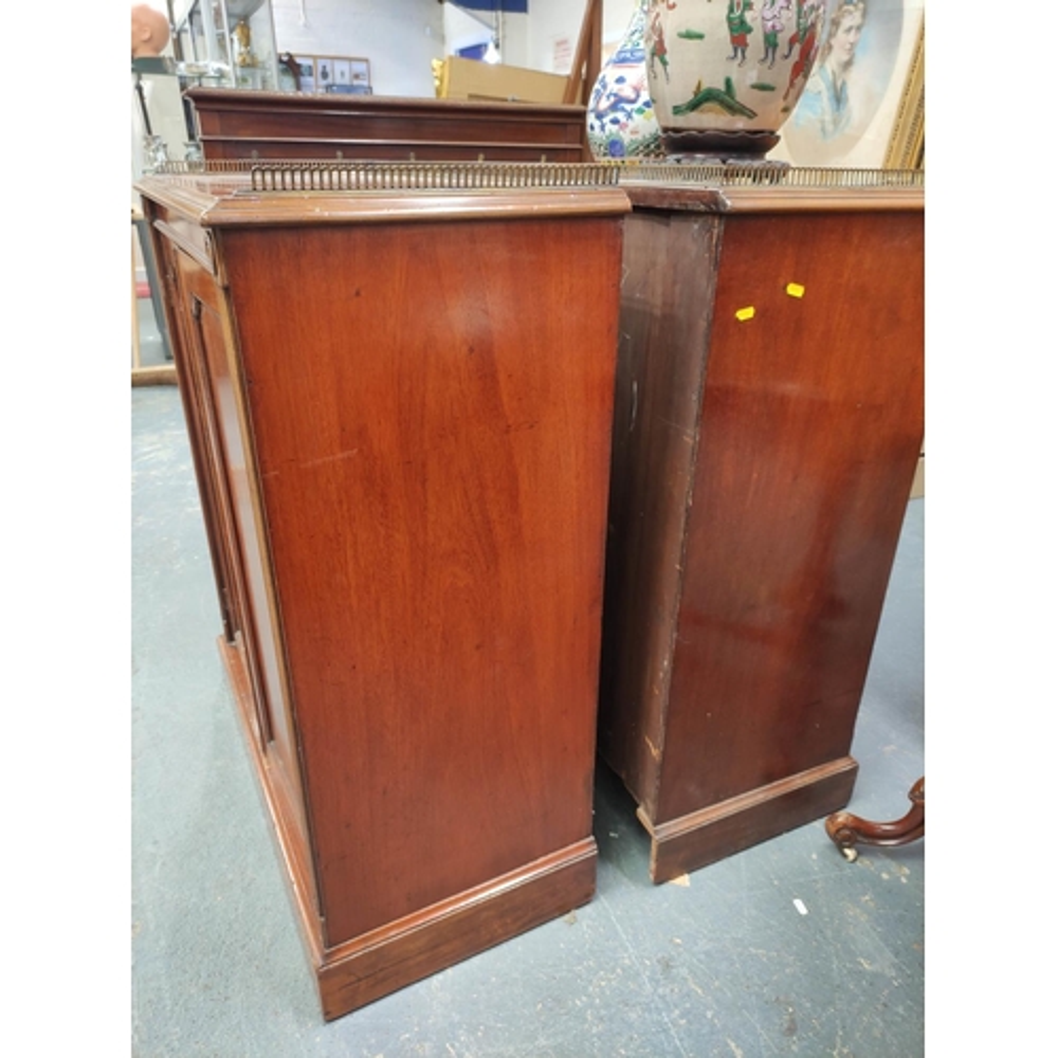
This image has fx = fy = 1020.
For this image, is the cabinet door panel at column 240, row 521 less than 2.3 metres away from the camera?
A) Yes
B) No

A

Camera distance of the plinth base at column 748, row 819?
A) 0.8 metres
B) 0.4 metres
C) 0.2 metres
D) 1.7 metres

D

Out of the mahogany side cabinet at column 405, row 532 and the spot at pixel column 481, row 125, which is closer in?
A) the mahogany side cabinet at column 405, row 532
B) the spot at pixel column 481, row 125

A

